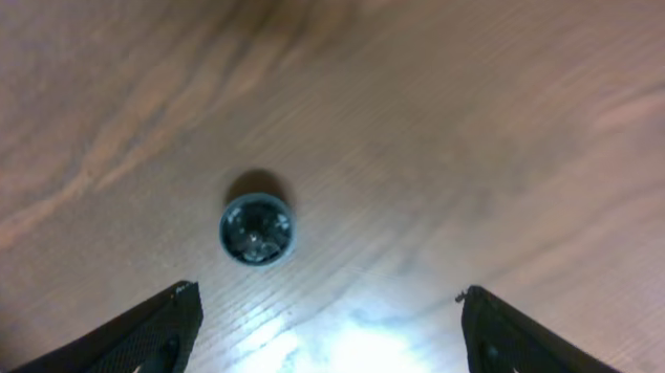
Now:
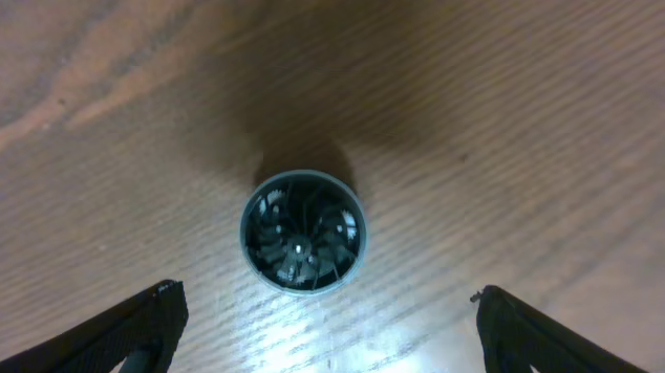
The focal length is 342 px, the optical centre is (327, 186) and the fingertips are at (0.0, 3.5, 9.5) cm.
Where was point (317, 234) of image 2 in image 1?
[264, 229]
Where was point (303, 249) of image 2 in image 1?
[257, 239]
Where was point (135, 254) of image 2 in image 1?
[152, 263]
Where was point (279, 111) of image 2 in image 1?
[232, 159]
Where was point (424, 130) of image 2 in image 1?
[323, 157]
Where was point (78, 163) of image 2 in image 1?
[105, 211]
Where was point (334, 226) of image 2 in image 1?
[273, 223]
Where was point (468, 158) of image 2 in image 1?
[353, 169]
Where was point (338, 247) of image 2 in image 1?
[277, 235]
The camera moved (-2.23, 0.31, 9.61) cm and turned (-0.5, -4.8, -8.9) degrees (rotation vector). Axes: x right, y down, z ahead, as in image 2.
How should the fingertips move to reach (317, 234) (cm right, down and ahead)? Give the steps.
Match in image 1: (264, 229)
Lens distortion: small
Without the rotation = (264, 229) rotated by (0.5, 4.8, 8.9) degrees = (288, 218)
Disparity in x = 288 − 317 = -29 px
Pixels from centre = 288 − 327 = -39 px
Depth = (focal length × move right − pixels from centre × move ahead) / disparity = (342 × (-2.23) − (-39) × 9.61) / (-29) = (-762.66 − (-374.79)) / (-29) = -387.87 / (-29) = 13.4 cm
Right of the camera = (x − centre x) × depth / focal length = (317 − 327) × 13.4 / 342 = -0.4 cm
Down from the camera = (y − centre y) × depth / focal length = (234 − 186) × 13.4 / 342 = 1.9 cm
From the fingertips = (right, down, depth) − fingertips = (-0.4, 1.9, 13.4) − (0.0, 3.5, 9.5) = (-0.4, -1.6, 3.9) cm
Would the fingertips close on that exact spot? no
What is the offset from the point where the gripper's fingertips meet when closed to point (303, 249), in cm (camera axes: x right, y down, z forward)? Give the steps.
Match in image 1: (257, 239)
Lens distortion: small
Without the rotation = (257, 239) rotated by (0.5, 4.8, 8.9) degrees = (279, 226)
Disparity in x = 279 − 303 = -24 px
Pixels from centre = 279 − 327 = -48 px
Depth = (focal length × move right − pixels from centre × move ahead) / disparity = (342 × (-2.23) − (-48) × 9.61) / (-24) = (-762.66 − (-461.28)) / (-24) = -301.38 / (-24) = 12.6 cm
Right of the camera = (x − centre x) × depth / focal length = (303 − 327) × 12.6 / 342 = -0.9 cm
Down from the camera = (y − centre y) × depth / focal length = (249 − 186) × 12.6 / 342 = 2.3 cm
From the fingertips = (right, down, depth) − fingertips = (-0.9, 2.3, 12.6) − (0.0, 3.5, 9.5) = (-0.9, -1.2, 3.1) cm
Would the fingertips close on that exact spot? no
